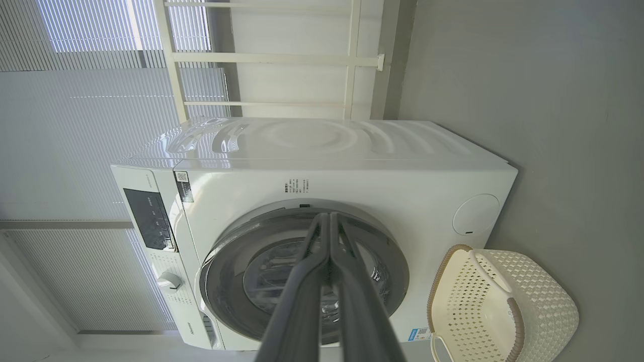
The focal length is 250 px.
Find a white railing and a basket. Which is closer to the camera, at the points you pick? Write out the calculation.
White railing: at (352, 61), depth ≈ 112.7 cm
Basket: at (501, 310), depth ≈ 56.4 cm
Comparison: 56.4 < 112.7
Answer: basket
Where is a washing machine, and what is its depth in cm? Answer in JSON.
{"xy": [229, 184], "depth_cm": 45.4}
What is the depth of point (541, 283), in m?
0.37
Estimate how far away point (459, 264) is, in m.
0.57
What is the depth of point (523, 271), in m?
0.39
